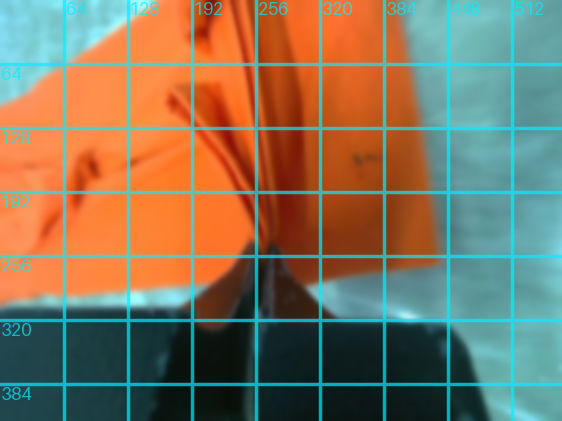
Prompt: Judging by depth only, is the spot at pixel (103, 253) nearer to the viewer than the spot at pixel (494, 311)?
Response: nope

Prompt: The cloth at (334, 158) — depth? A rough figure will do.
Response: approx. 19 cm

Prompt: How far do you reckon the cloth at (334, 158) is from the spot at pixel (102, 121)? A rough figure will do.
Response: approx. 21 cm

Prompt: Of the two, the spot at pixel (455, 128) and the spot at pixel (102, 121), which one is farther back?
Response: the spot at pixel (102, 121)

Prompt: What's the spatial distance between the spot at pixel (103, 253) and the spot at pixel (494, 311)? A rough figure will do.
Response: approx. 29 cm

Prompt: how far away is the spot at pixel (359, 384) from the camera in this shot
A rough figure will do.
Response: approx. 3 cm

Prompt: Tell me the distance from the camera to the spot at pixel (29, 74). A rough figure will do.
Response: approx. 35 cm

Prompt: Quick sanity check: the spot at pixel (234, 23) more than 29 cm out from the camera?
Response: nope

